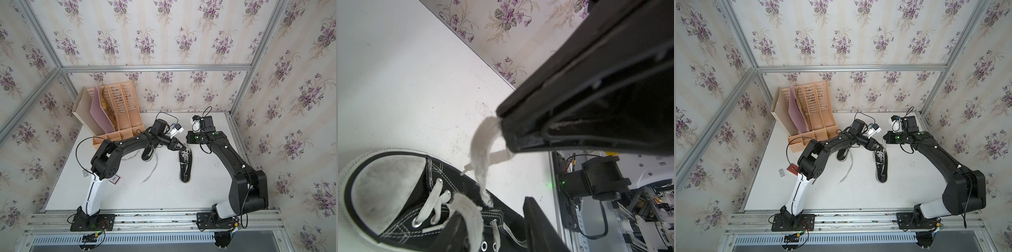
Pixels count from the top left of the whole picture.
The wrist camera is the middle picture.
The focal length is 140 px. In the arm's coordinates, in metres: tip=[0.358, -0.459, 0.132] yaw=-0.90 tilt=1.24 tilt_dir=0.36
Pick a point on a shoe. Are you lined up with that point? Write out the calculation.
Shoe: pixel (388, 185)
Going straight down, the gripper lands at: (448, 215)
Offset right in the image ~ -0.058 m
Offset up in the image ~ 0.018 m
Image right, in the arm's axes = (cos(yaw), sin(yaw)) = (cos(-0.90), sin(-0.90)) = (0.622, -0.783)
Image up, in the arm's axes = (-sin(yaw), cos(yaw)) = (0.783, 0.622)
Move = offset right * image right + offset up * image up = -0.058 * (0.622, -0.783) + 0.018 * (0.783, 0.622) = (-0.022, 0.057) m
New position = tip + move = (0.358, -0.459) + (-0.022, 0.057) = (0.336, -0.402) m
Length of the move = sqrt((-0.022)**2 + 0.057**2) = 0.061 m
Lined up (within 0.02 m)? 0.061 >= 0.02, so no
